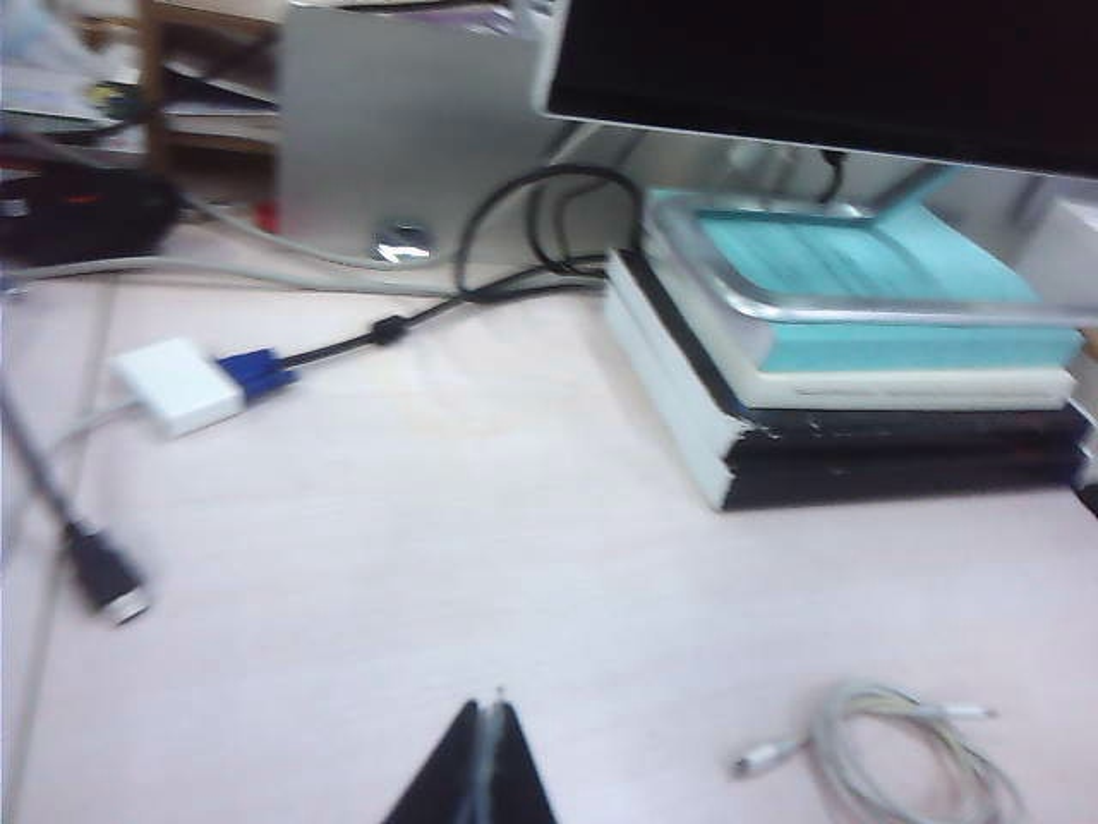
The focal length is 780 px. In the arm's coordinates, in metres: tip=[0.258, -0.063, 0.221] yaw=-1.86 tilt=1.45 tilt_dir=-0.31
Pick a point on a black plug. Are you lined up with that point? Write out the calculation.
Black plug: at (108, 579)
Going straight down, the gripper lands: below the image
Gap right in the image ≈ -0.146 m
Gap up in the image ≈ 0.161 m
Image right, in the arm's axes = (cos(yaw), sin(yaw)) = (cos(-1.86), sin(-1.86)) = (-0.285, -0.958)
Image up, in the arm's axes = (-sin(yaw), cos(yaw)) = (0.958, -0.285)
Move = gap right × image right + gap up × image up = -0.146 × (-0.285, -0.958) + 0.161 × (0.958, -0.285) = (0.196, 0.094) m
New position = tip + move = (0.258, -0.063) + (0.196, 0.094) = (0.454, 0.031) m
Distance to move = √(0.196² + 0.094²) = 0.217 m
Lined up (within 0.02 m)? 0.217 ≥ 0.02, so no
